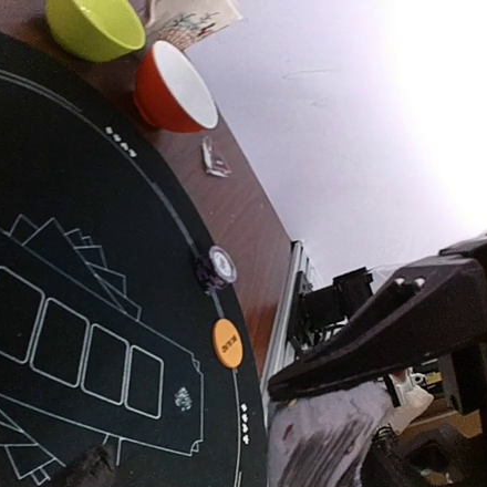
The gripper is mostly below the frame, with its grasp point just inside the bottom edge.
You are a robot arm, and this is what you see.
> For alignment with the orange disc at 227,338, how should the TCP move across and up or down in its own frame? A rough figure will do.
Left by 1cm, then down by 12cm.
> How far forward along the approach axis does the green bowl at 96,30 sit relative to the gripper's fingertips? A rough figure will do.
25cm.
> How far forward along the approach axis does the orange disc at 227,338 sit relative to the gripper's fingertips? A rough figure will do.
24cm.
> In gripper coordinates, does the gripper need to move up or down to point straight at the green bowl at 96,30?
Up.
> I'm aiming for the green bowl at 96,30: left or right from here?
Left.
